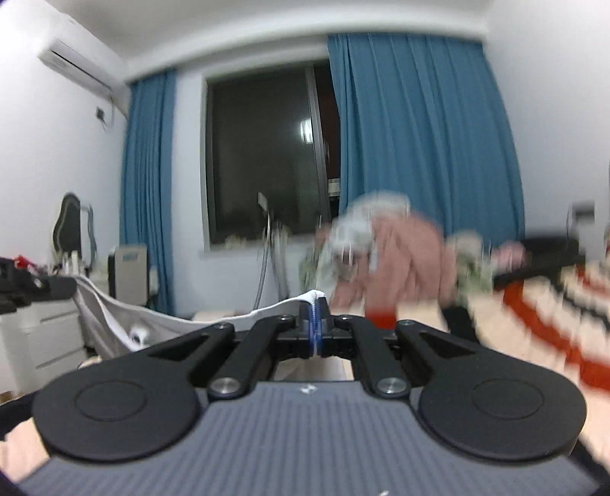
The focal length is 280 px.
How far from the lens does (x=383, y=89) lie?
1.790 meters

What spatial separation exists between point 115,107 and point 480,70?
298.0 cm

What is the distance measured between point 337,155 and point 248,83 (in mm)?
970

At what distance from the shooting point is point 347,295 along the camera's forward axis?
53.23 inches

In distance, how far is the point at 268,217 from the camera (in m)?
1.599

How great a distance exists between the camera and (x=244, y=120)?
206.1cm

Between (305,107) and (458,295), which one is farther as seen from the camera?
(305,107)

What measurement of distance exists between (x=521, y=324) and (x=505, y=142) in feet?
5.868

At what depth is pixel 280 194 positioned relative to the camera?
6.691 ft

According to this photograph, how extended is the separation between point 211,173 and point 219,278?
798mm

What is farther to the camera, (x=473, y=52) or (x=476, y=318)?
(x=473, y=52)

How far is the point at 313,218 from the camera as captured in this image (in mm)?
2015

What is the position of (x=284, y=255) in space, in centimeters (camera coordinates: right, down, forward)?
(-15.3, 11.1, 169.4)

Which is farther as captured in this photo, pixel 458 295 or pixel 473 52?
pixel 473 52

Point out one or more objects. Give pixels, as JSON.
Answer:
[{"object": "white garment", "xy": [114, 313]}]

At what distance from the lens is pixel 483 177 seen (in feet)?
5.679

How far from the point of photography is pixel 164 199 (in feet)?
6.325

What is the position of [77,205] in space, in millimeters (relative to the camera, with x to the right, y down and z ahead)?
(-1524, -202, 1382)
